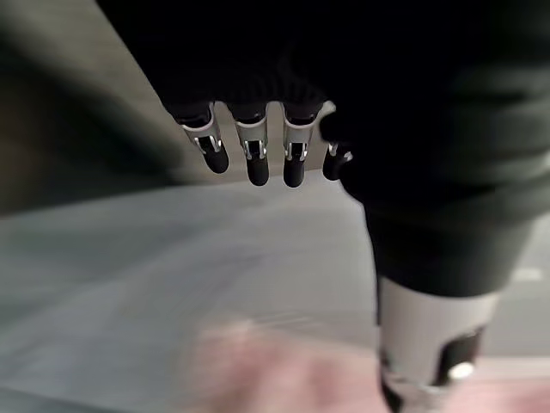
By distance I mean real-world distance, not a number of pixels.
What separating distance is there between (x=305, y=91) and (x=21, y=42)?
21.8cm

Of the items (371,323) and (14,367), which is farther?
(14,367)

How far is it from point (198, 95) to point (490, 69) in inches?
2.73

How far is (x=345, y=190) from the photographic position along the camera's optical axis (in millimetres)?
72

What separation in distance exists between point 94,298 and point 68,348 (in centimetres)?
6.5

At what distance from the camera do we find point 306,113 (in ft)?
0.353

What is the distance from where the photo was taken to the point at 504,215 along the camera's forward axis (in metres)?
0.054

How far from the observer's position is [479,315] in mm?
76

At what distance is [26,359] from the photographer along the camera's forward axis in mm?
350

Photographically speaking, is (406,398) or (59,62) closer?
(406,398)

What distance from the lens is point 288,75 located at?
66mm

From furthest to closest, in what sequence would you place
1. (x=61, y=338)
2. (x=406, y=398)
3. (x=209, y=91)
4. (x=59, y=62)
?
(x=61, y=338), (x=59, y=62), (x=406, y=398), (x=209, y=91)

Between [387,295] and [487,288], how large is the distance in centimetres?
2.6

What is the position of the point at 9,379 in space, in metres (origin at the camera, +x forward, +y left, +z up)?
(0.347, 0.357, -0.208)

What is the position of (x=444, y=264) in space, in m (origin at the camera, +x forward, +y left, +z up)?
(0.063, -0.038, -0.010)

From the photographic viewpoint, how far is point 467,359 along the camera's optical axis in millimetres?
86

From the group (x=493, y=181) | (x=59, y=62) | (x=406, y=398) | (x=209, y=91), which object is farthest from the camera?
(x=59, y=62)

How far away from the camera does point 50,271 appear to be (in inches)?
15.59

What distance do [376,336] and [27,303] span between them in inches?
18.81

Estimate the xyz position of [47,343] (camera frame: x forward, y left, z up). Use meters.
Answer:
(0.348, 0.303, -0.158)

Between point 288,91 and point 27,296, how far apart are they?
515 mm

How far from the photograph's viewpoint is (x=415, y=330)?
84 mm

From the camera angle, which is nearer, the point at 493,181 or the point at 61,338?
the point at 493,181
